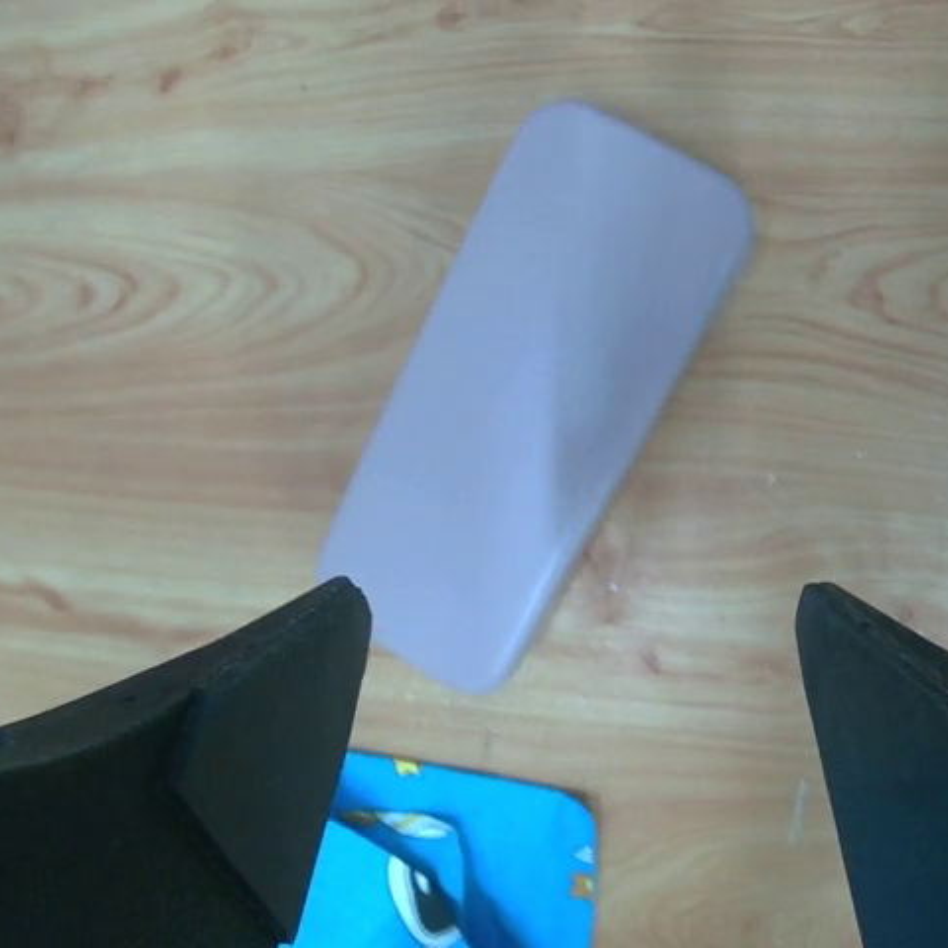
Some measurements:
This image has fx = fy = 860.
How long do you think the pink case is in centimeters?
16.0 centimeters
need width of the pink case
Report lengths in centimeters.
6.8 centimeters
What distance separates the cloth at x=459, y=850 from the camera in centimeters?
28.9 centimeters
Now find how far the pink case at x=611, y=232 is from the cloth at x=459, y=850. Report lengths in centimeters.
20.8 centimeters
